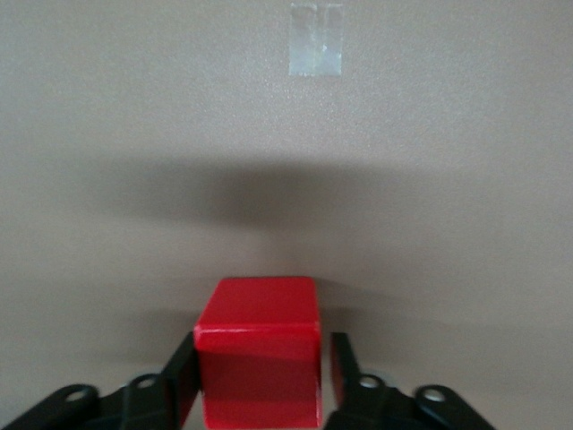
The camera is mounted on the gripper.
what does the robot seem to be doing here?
gripping or moving a block
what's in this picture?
a black gripper has its fingers on either side of a red block above a plain greyish surface with a piece of clear tape stuck on it.
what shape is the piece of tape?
it's roughly rectangular.
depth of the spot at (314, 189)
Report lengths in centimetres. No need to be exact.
approx. 17 centimeters
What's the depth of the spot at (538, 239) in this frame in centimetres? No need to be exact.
approx. 17 centimeters
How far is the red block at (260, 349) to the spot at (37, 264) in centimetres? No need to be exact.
approx. 12 centimeters
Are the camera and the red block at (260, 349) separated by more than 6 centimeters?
yep
